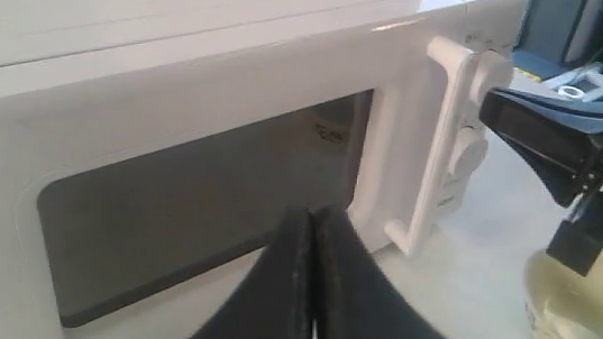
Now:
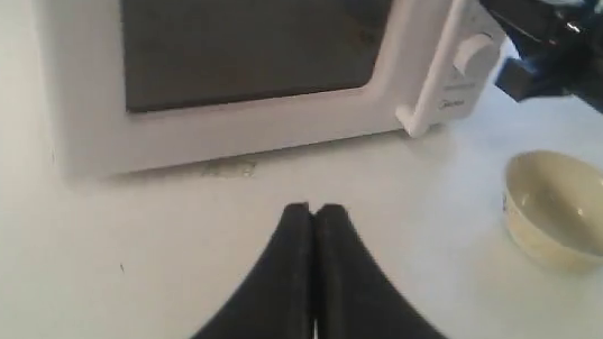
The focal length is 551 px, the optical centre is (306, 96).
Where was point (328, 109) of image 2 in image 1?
hidden
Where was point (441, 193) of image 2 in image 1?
[457, 311]
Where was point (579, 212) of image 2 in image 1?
out of view
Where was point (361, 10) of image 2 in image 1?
[339, 140]
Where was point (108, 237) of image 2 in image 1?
out of view
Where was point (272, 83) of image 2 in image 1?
[247, 242]
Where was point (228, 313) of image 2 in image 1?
on the gripper
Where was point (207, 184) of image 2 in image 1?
out of view
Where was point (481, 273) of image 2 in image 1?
out of view
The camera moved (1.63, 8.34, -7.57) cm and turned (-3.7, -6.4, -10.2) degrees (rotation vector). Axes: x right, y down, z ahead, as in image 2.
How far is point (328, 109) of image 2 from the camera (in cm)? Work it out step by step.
In image 1: hidden, so can't triangulate
Depth ≈ 51.6 cm
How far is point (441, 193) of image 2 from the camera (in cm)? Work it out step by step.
In image 1: (457, 311)
Lens distortion: small
With the camera's turn undone = (457, 311) rotated by (3.7, 6.4, 10.2) degrees = (482, 306)
Shift in y = 306 − 193 = 113 px
Pixels from centre = 306 − 96 = 210 px
Depth = (focal length × move down − pixels from centre × move ahead) ÷ shift = (551 × 8.34 − 210 × (-7.57)) ÷ 113 = (4595.34 − (-1589.7)) ÷ 113 = 6185.04 ÷ 113 = 54.7 cm
